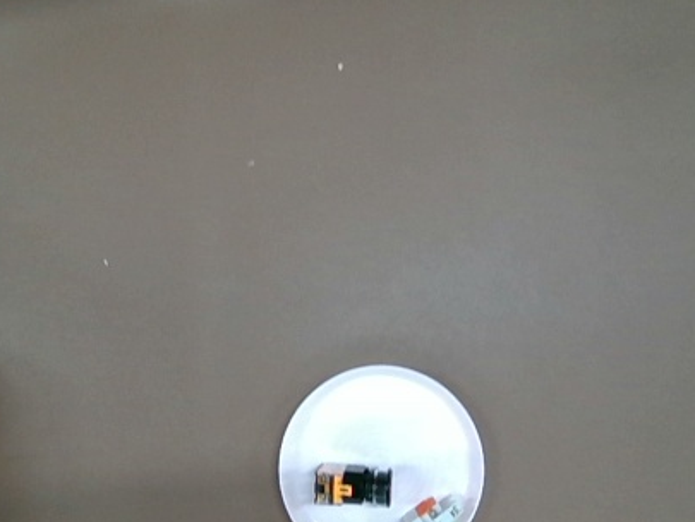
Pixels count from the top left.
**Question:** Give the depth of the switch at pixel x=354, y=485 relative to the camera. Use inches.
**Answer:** About 22 inches from the camera.

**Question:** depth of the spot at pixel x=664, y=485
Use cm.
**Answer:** Close to 60 centimeters.

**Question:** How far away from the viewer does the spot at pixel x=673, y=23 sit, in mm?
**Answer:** Around 669 millimeters.

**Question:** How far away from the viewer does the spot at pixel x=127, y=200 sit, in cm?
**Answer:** Estimated at 64 centimeters.

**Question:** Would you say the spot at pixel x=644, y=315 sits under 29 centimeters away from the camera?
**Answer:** no

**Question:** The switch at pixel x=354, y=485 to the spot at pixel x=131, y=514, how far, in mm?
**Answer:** approx 212 millimeters

